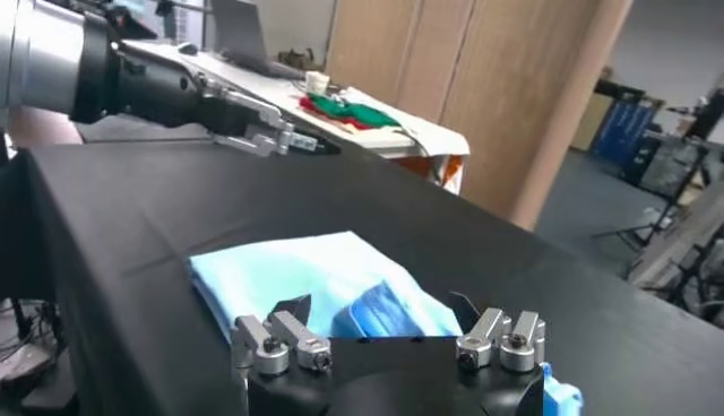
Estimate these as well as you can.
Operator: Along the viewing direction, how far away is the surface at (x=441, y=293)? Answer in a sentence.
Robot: In camera coordinates, the surface at (x=441, y=293) has a depth of 16.2in.
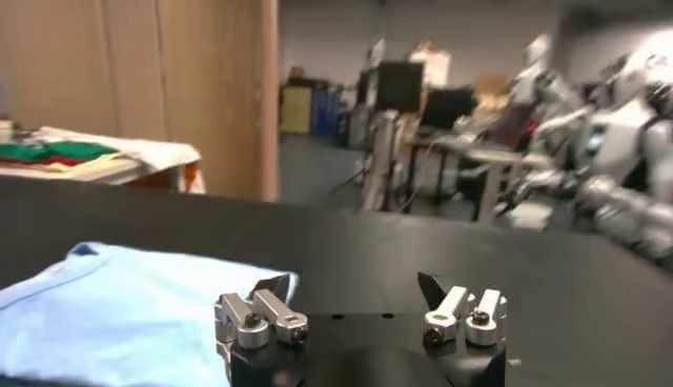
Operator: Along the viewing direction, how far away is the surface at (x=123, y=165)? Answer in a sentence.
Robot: In camera coordinates, the surface at (x=123, y=165) has a depth of 38.9in.
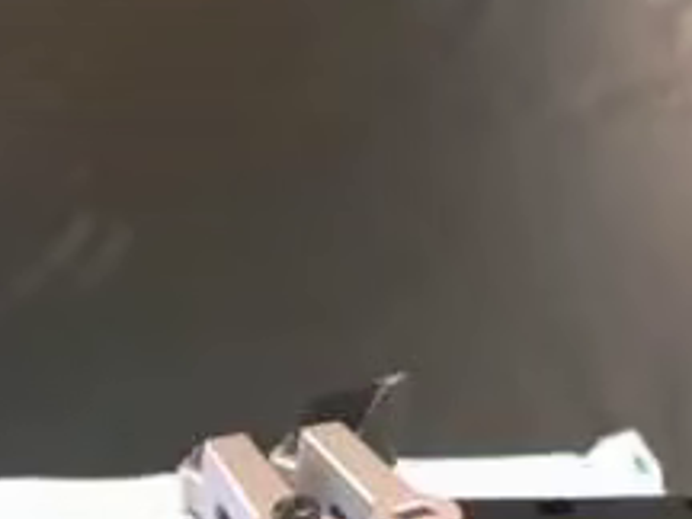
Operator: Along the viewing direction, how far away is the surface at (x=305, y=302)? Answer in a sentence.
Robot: In camera coordinates, the surface at (x=305, y=302) has a depth of 13.4in.
